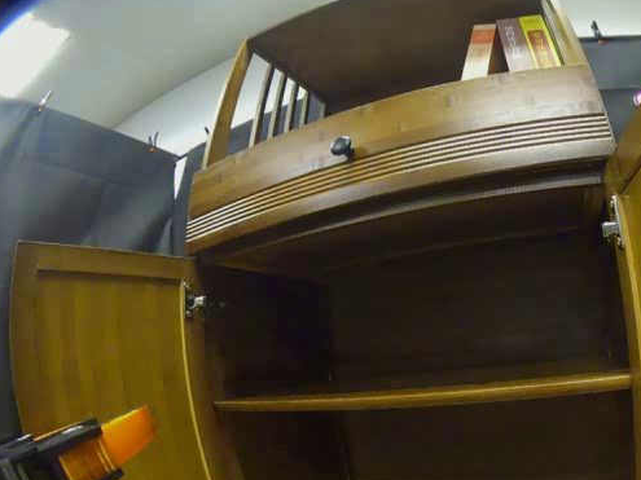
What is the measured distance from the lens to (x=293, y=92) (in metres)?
0.96

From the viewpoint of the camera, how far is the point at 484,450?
2.086ft

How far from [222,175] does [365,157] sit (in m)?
0.25

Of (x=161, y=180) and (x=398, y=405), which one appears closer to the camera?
(x=398, y=405)

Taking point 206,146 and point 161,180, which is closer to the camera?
point 206,146

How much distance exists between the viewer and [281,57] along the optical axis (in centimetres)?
90.1

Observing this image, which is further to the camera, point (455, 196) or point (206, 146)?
point (206, 146)

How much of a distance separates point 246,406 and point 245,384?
102 millimetres

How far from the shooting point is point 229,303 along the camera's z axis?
0.67 m

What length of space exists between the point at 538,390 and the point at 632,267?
0.17 meters

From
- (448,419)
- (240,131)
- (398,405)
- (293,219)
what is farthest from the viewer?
(240,131)

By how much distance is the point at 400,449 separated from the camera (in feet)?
2.38

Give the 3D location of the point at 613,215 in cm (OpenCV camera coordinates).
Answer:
(26.1, -4.0, 31.4)

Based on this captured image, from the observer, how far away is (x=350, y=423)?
79.8 cm

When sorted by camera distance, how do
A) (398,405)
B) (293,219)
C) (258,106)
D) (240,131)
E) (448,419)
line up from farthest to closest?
1. (240,131)
2. (258,106)
3. (448,419)
4. (293,219)
5. (398,405)

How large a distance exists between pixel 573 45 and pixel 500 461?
2.639ft

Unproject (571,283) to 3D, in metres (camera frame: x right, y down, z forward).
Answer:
(0.442, 0.076, 0.633)

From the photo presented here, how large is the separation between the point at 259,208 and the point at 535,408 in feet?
1.99

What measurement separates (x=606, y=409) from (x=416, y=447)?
39.0 cm

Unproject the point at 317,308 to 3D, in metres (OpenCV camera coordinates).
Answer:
(-0.007, 0.159, 0.856)

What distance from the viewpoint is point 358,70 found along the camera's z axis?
3.128 feet

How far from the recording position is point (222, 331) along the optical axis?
2.092 ft

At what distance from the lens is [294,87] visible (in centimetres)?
97.2
